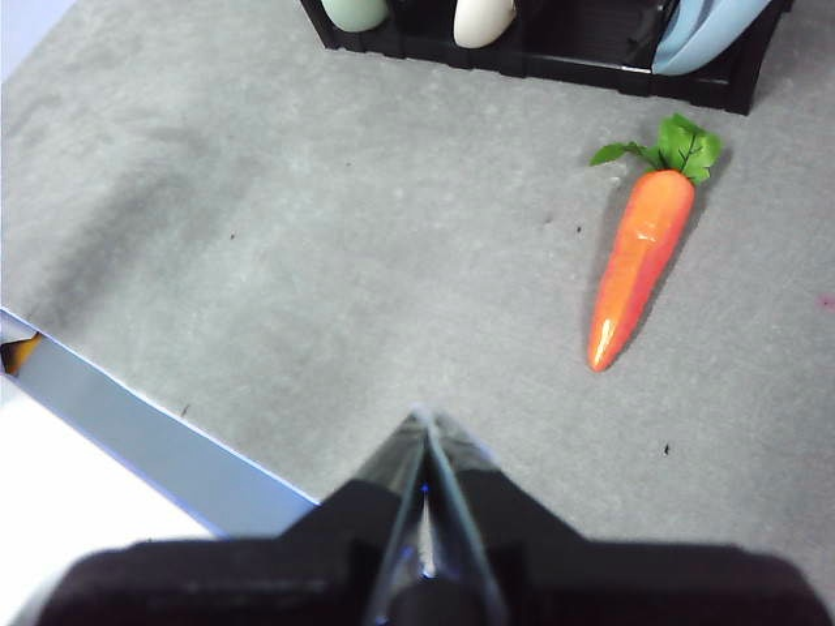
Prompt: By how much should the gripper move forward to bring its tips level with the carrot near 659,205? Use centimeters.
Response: About 26.3 cm.

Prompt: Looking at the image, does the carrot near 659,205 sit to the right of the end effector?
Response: Yes.

